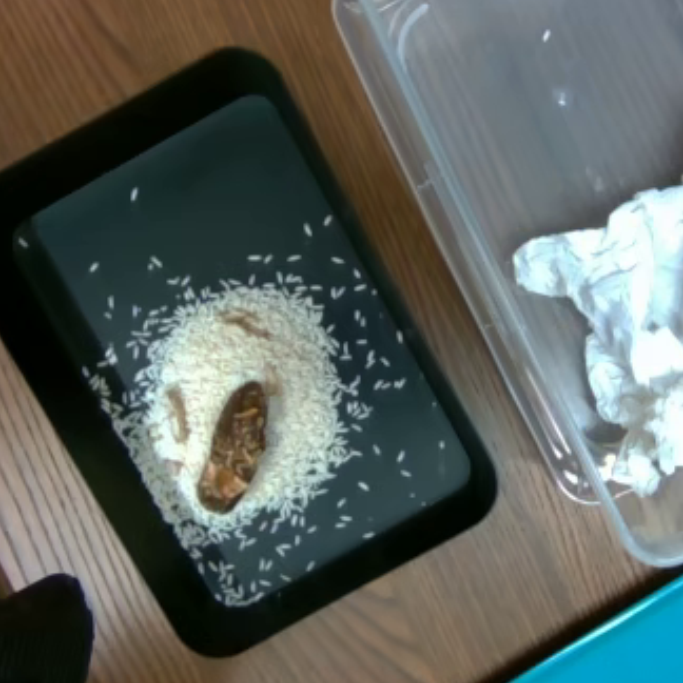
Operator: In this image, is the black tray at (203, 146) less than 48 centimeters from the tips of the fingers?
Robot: Yes
